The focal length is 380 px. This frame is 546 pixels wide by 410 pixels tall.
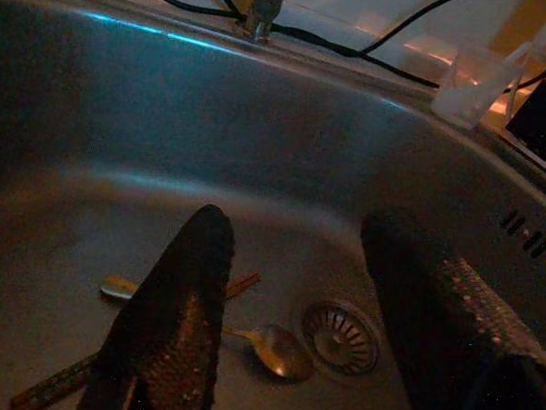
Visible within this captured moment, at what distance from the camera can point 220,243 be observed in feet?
0.283

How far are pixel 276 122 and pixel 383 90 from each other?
120 mm

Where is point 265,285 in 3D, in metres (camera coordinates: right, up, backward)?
(-0.008, -0.080, -0.371)

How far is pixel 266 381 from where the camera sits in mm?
305

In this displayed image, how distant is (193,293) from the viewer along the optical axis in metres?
0.067

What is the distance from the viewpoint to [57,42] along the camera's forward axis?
28.2cm

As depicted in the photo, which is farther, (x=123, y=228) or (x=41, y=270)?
(x=123, y=228)

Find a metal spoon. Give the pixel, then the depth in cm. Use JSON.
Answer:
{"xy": [276, 349], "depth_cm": 32.7}

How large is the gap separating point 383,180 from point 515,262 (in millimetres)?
150

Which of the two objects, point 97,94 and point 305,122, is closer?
point 97,94

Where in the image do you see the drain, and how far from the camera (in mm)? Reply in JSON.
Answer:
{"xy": [341, 337], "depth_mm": 364}

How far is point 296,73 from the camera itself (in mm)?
360

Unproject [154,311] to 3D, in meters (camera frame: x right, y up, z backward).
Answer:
(-0.020, -0.018, -0.064)

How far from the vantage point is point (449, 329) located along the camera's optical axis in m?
0.062

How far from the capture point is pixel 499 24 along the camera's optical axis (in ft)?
1.557

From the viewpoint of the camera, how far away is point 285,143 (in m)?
0.398

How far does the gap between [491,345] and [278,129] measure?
0.345 meters

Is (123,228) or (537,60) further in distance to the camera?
(537,60)

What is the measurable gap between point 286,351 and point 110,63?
288 millimetres
